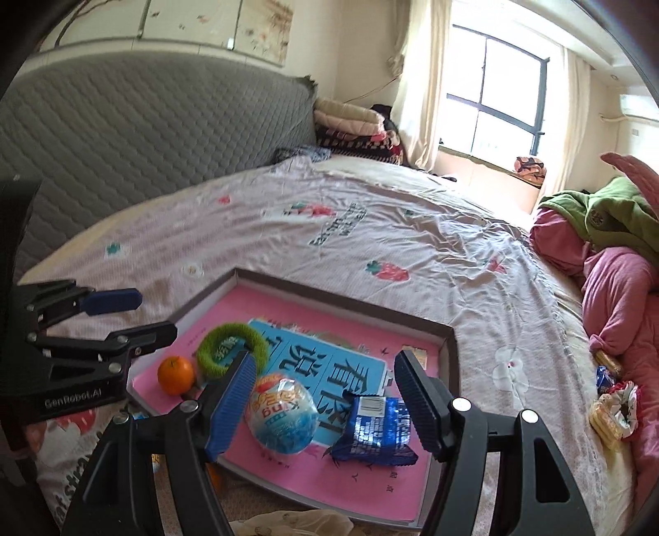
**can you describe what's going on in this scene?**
black gripper jaws with blue tips are over a bed, where a shallow box with a pink base holds an orange fruit, a fuzzy green ring, a round wrapped pack and a blue packet. the bed has a patterned sheet and a quilted grey headboard, with folded fabrics stacked at the far corner. there's a bright window with pale curtains in the background, and pink and green bedding piled on the right.

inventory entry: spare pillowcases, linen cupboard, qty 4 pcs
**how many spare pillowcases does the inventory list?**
4 pcs

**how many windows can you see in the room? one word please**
one

**Depth estimate for the bedsheet at (370, 230), please. Answer in inches. Format: JSON**
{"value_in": 21.3}

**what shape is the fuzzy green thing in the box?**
a ring

